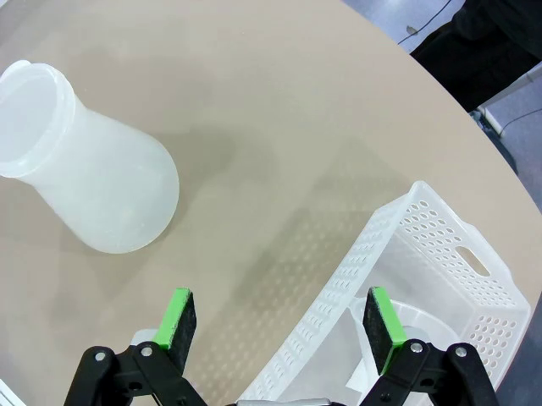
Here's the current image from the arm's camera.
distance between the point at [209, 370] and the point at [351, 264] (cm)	15.4
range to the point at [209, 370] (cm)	24.0
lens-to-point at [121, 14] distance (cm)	26.6
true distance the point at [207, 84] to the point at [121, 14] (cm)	14.8
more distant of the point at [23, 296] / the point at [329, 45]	point at [329, 45]
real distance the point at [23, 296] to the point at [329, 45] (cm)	41.6
